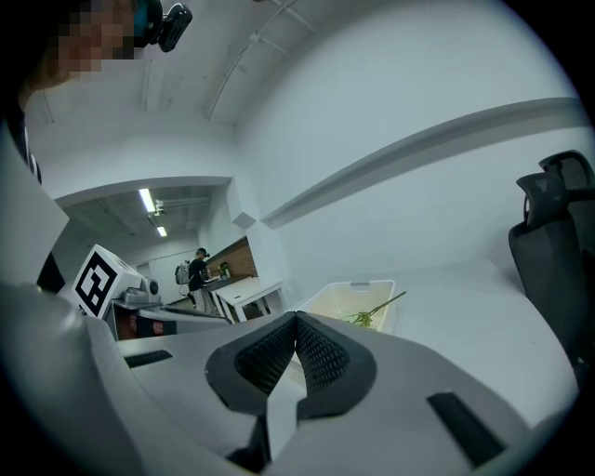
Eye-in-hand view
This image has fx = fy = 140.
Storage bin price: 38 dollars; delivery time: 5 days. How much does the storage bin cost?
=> The storage bin costs 38 dollars.
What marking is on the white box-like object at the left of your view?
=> A black-and-white square fiducial marker.
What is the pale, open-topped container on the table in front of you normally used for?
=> It is normally used for holding or storing things.
Find the distance between the spot at [330, 335] and the camera. Report lengths in mm. Roughly is fine.
=> 76
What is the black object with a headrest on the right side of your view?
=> It is an office chair.
